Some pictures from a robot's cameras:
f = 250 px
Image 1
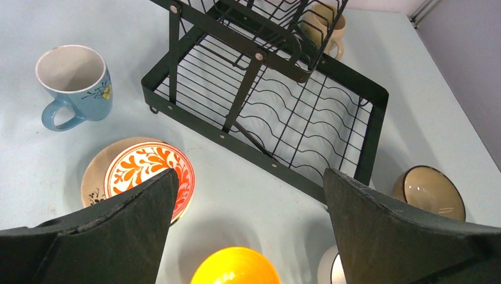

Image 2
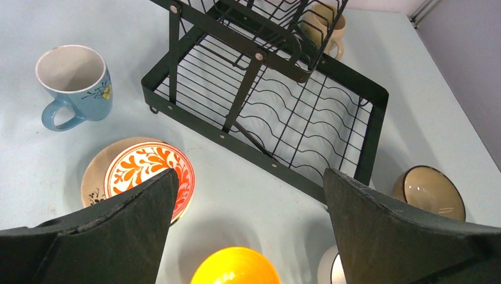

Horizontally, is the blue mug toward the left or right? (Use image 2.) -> left
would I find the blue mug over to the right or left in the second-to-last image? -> left
